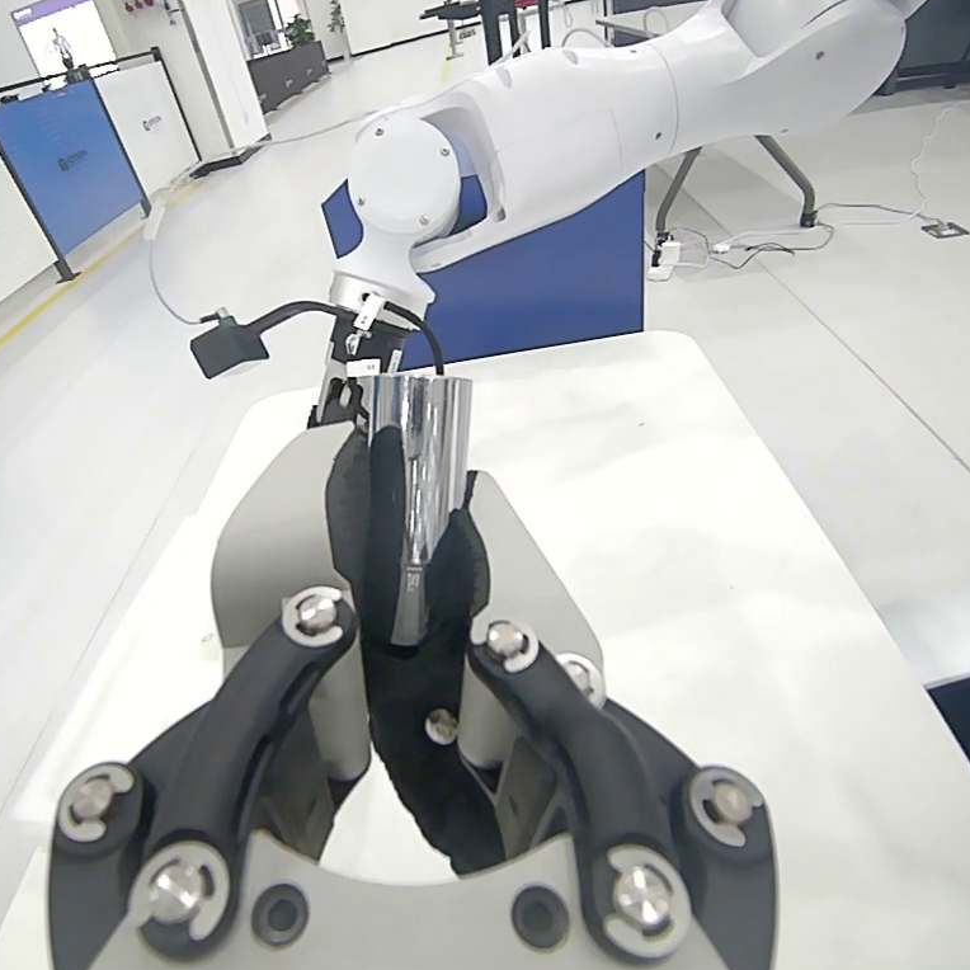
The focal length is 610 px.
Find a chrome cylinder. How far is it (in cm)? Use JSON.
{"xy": [417, 414], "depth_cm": 12.2}
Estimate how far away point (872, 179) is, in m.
2.54
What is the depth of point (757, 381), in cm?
166.1
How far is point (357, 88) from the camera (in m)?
6.36
